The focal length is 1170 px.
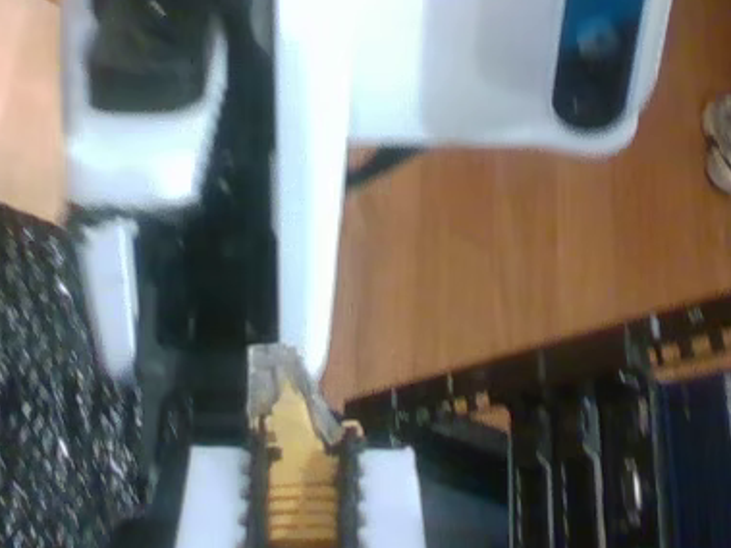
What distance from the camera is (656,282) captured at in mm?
2442

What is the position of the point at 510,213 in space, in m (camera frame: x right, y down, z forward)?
(0.263, -0.111, 2.148)

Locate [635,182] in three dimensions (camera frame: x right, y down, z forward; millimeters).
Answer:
(564, -192, 2484)

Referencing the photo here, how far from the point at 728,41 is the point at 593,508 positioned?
262.0 centimetres

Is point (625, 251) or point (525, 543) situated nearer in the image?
point (525, 543)

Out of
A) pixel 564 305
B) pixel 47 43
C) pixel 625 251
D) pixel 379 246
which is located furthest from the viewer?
pixel 625 251

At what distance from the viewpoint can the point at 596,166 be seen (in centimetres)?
239.5

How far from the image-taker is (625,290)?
2.352m

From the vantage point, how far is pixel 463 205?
2.057 m

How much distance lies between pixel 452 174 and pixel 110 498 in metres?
1.573

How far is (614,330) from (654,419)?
0.047m

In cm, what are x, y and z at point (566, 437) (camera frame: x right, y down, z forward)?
(9.6, 7.8, 57.2)

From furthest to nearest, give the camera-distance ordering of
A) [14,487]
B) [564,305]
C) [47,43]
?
[564,305]
[47,43]
[14,487]

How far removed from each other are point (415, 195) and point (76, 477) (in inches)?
58.25

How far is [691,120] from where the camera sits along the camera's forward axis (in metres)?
2.732

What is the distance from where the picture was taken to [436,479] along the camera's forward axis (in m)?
0.705

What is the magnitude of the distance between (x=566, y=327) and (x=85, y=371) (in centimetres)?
171.7

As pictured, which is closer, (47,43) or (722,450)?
(722,450)

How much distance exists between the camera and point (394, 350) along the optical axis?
1.840 m

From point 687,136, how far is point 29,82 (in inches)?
88.18

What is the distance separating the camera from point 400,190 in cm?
195.0

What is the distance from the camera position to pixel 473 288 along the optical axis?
201.5cm

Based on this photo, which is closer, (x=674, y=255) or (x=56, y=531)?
(x=56, y=531)
